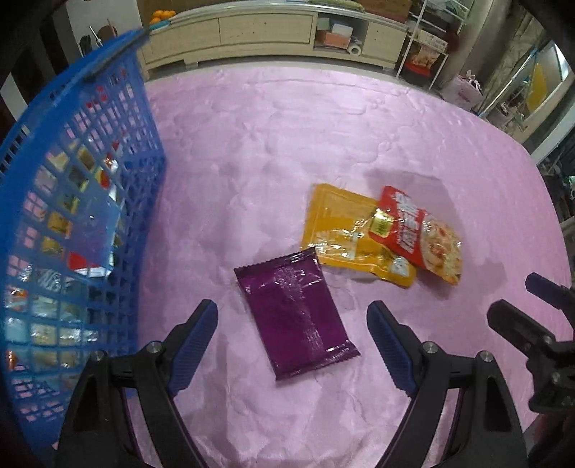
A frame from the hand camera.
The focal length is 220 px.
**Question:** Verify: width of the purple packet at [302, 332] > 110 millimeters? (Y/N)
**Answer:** N.

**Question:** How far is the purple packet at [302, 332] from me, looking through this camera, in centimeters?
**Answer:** 13 centimeters.

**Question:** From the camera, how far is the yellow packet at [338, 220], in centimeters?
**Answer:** 15 centimeters.

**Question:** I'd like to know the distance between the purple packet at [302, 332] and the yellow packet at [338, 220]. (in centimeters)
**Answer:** 8 centimeters.

